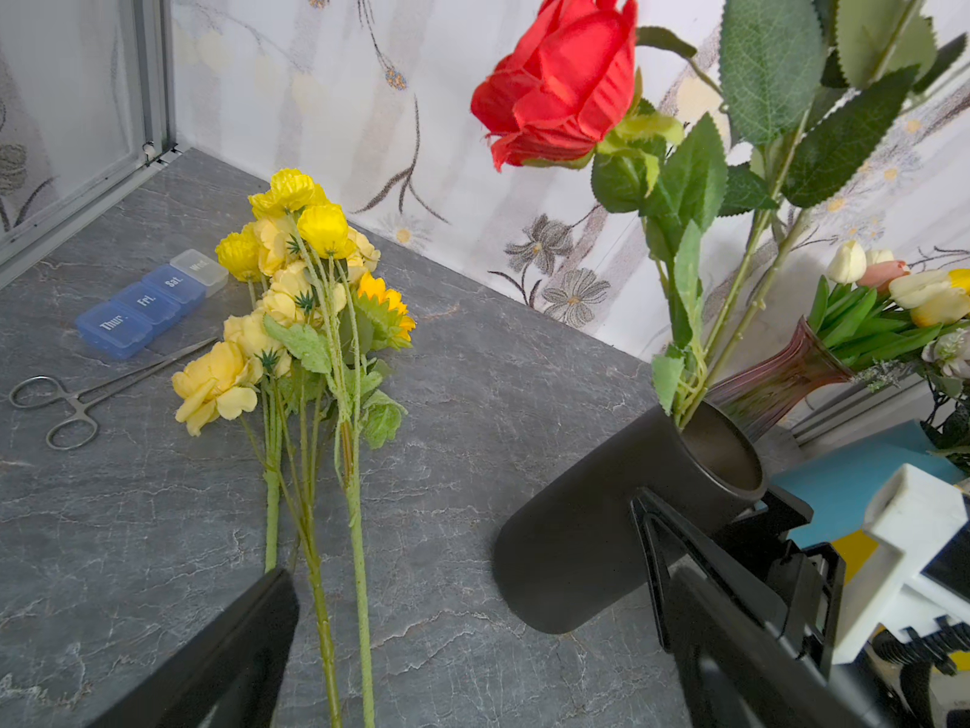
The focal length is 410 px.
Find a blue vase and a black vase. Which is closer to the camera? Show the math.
Blue vase: pixel (836, 481), depth ~ 51.1 cm
Black vase: pixel (565, 557), depth ~ 28.2 cm
Depths: 28.2 < 51.1
Closer to the camera: black vase
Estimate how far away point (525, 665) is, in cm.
31.9
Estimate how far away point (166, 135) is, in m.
0.49
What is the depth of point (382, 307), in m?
0.40
